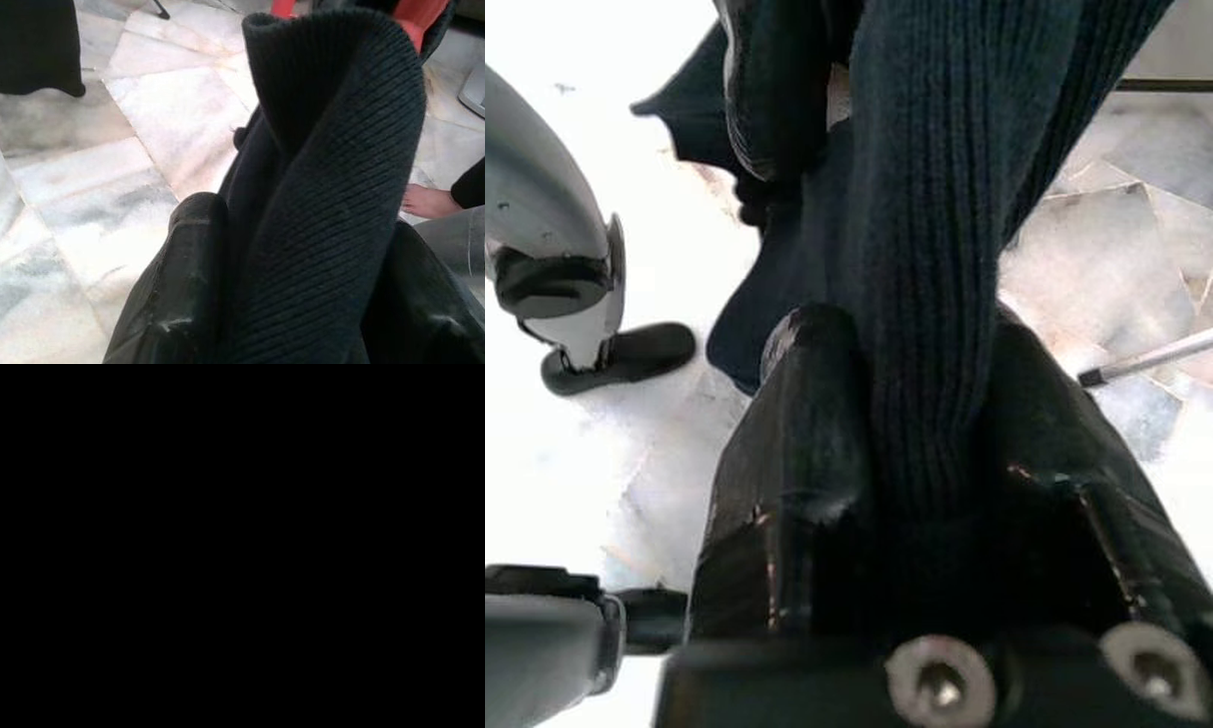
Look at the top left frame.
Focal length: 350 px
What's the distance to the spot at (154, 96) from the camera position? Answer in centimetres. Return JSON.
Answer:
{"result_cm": 102.7}
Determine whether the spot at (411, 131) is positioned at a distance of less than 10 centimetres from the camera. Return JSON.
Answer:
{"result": true}
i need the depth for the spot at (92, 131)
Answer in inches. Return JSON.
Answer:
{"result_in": 37.3}
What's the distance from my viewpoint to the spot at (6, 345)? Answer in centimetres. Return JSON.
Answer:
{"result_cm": 68.6}
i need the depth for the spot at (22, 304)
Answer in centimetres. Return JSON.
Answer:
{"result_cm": 72.3}
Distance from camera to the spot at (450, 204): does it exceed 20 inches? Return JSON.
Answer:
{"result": true}
